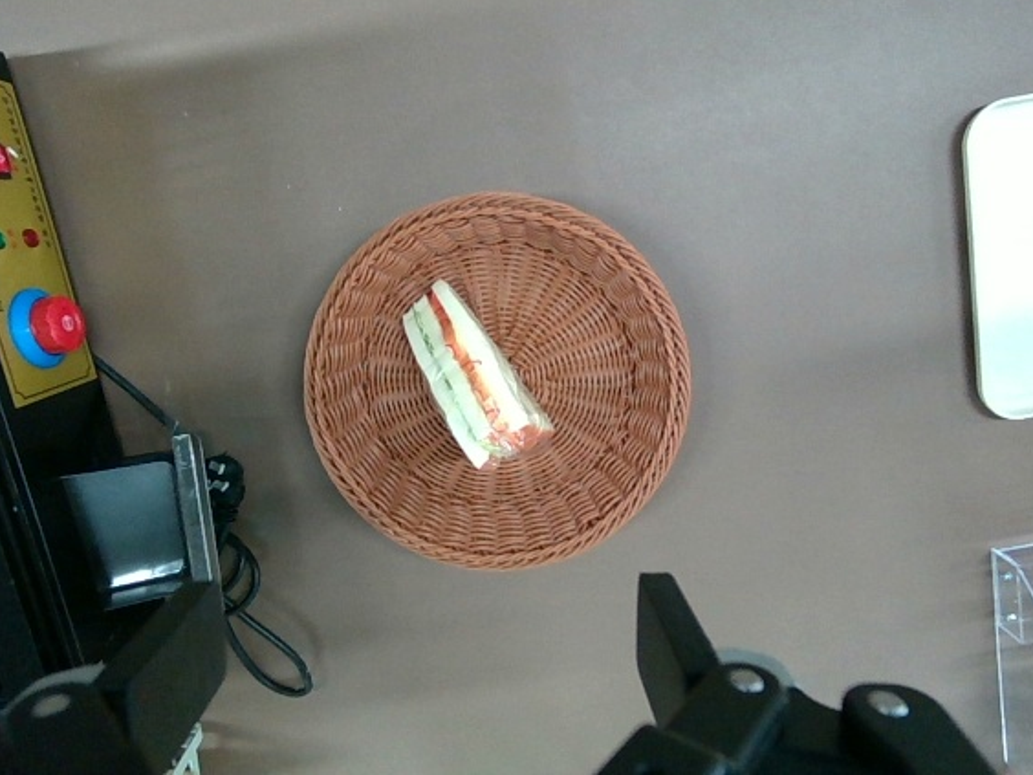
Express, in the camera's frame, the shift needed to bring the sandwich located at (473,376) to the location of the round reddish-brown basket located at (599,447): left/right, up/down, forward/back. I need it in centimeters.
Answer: 9.7 cm right, 6.3 cm down and 9.6 cm forward
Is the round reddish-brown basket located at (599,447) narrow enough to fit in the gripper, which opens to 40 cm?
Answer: yes
